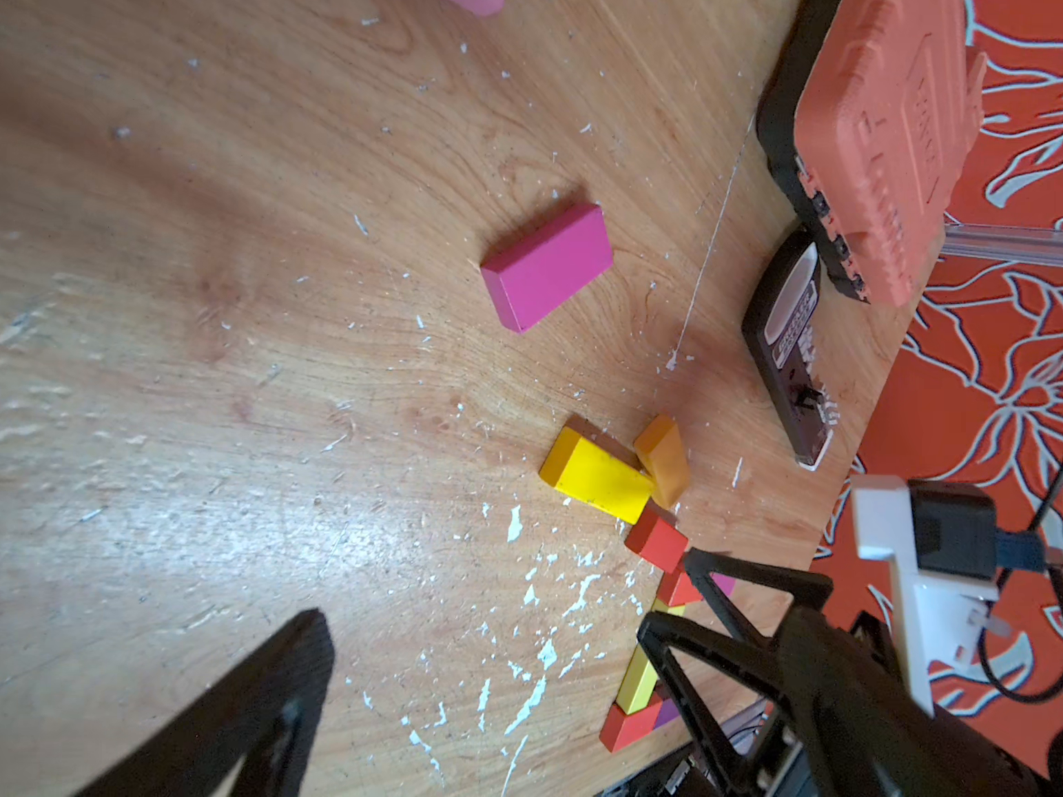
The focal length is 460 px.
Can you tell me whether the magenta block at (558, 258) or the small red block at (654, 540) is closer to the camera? The magenta block
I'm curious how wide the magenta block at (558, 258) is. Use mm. ~31 millimetres
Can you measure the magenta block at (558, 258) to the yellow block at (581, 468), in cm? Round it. ~11 centimetres
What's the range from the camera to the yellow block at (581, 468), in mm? ~249 millimetres
